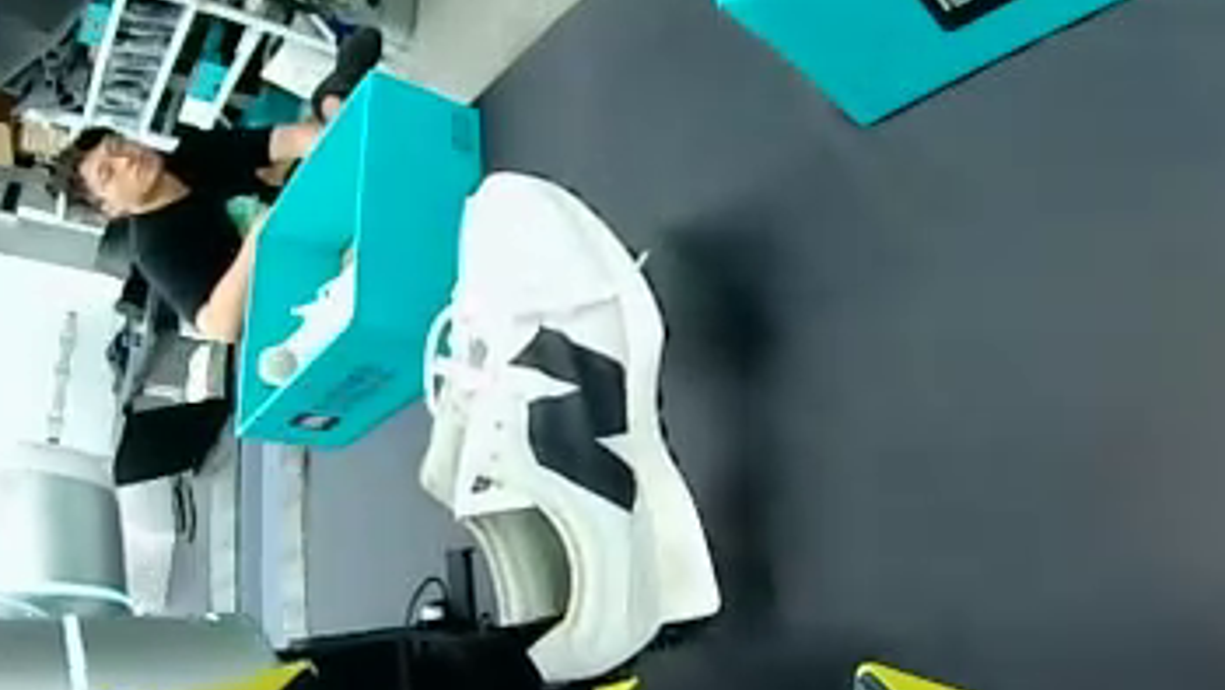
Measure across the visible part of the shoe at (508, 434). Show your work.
True span: about 12.2 cm
Edge pixels: (429, 451), (655, 403)
Span in pixels = sqrt((655 - 429)^2 + (451 - 403)^2) = 231 px
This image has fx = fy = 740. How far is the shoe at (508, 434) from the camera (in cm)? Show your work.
Depth = focal length * true span / span in pixels = 740 * 12.2 / 231 = 39.1 cm
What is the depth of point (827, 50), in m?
0.343
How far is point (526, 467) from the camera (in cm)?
35.1
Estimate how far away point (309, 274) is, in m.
0.967
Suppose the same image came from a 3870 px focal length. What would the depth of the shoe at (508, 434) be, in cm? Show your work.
Depth = focal length * true span / span in pixels = 3870 * 12.2 / 231 = 204.4 cm
